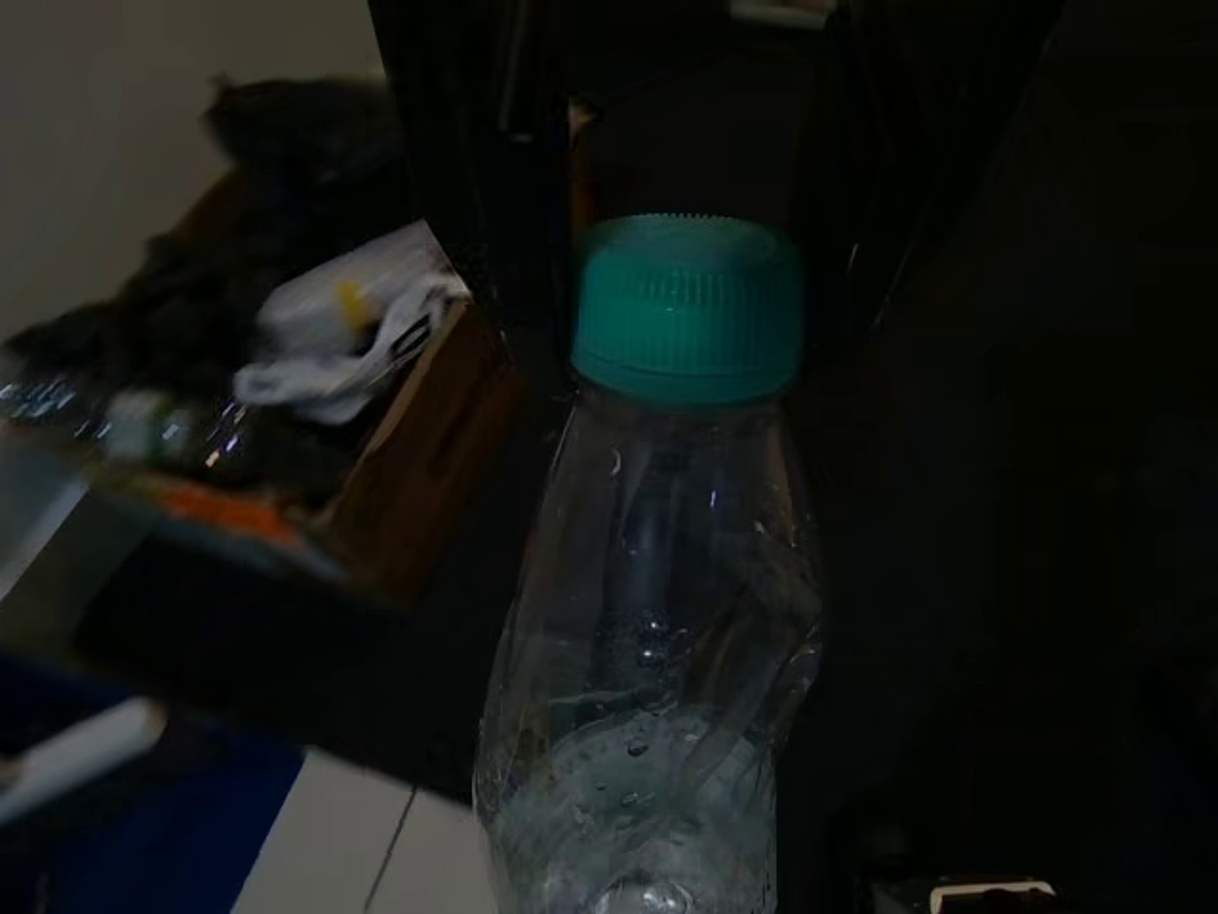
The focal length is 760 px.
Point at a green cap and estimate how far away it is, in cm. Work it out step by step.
Pixel: (691, 299)
Endpoints: (579, 310), (802, 310)
Size in pixels = 802 - 579 = 223 px
Real size ≈ 2.5 cm
Distance = focal length × real size / size in pixels = 760 × 2.5 / 223 = 8.5 cm
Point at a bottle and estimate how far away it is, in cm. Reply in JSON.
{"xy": [657, 665], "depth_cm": 11.0}
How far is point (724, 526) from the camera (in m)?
0.10
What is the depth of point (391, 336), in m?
0.55
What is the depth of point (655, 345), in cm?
8.0
